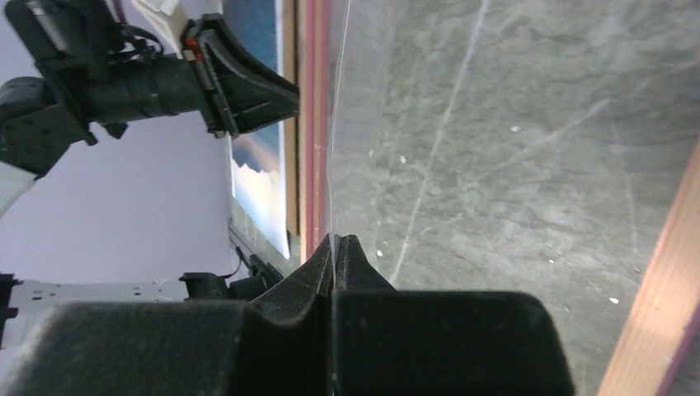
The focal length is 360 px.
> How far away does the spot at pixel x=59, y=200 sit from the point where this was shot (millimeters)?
671 millimeters
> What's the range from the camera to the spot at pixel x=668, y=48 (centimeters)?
14 centimeters
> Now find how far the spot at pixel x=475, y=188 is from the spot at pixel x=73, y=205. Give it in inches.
30 inches
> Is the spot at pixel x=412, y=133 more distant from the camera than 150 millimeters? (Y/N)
Y
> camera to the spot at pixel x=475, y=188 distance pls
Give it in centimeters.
22 centimeters
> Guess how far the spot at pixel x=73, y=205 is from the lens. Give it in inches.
27 inches
